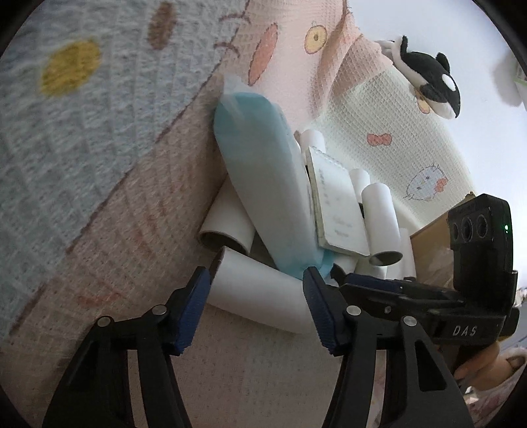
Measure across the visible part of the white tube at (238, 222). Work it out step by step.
Real size ≈ 4.0 cm
Endpoints: (210, 208), (255, 230)
Size in the image = √((255 - 210)² + (230 - 208)²) = 50 px
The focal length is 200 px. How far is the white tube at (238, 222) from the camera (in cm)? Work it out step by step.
Depth = focal length × real size / size in the image = 200 × 4.0 / 50 = 16.0 cm
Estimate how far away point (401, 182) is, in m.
0.420
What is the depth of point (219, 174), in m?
0.162
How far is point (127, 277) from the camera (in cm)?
8.3
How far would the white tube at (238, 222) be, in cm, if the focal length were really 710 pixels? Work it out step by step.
Depth = focal length × real size / size in the image = 710 × 4.0 / 50 = 56.8 cm
